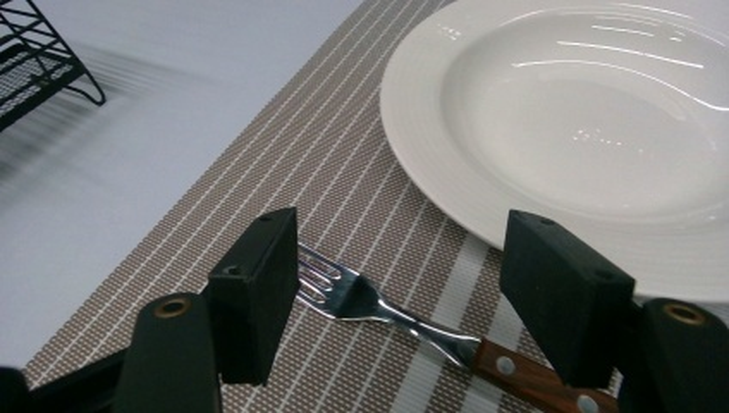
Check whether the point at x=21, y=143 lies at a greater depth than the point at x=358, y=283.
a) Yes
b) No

a

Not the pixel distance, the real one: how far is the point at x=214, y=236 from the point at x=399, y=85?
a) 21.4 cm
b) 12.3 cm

b

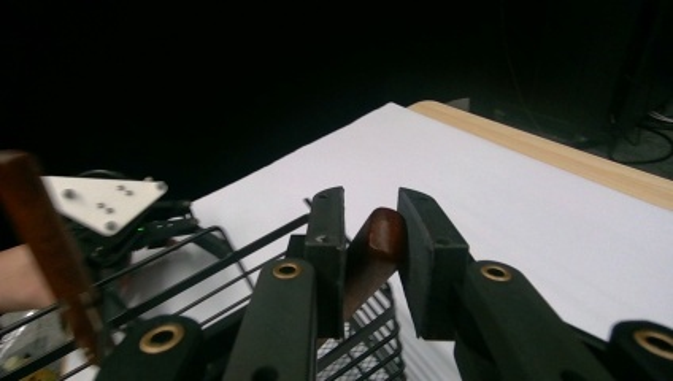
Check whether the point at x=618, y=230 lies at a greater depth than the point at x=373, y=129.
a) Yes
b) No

b

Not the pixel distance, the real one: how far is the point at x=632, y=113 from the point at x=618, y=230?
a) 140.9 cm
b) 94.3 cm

a

